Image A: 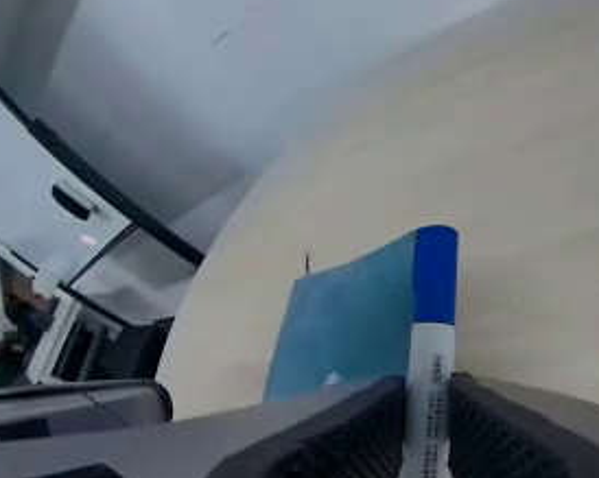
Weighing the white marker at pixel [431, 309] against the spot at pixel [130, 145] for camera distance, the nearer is the white marker at pixel [431, 309].
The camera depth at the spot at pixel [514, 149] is 233 mm.
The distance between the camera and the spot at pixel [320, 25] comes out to 630 mm.
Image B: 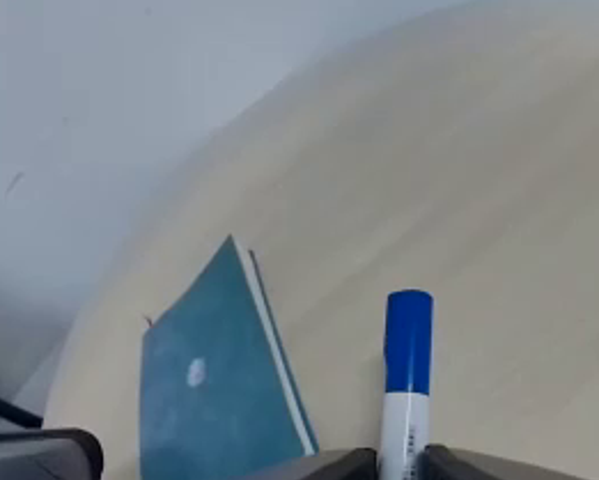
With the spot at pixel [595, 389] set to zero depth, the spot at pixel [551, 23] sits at 222 mm.
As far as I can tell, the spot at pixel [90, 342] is 503 mm from the camera.
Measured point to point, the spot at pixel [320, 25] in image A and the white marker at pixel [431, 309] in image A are 702 mm apart.
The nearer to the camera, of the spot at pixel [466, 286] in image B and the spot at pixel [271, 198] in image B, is the spot at pixel [466, 286] in image B.
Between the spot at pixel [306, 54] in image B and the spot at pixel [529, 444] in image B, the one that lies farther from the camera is the spot at pixel [306, 54] in image B.
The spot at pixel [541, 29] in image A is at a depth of 308 mm.
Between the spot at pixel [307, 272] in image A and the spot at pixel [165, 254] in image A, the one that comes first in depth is the spot at pixel [307, 272] in image A.
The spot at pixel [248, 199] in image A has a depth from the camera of 633 mm.
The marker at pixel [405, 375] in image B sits 109 mm from the camera.
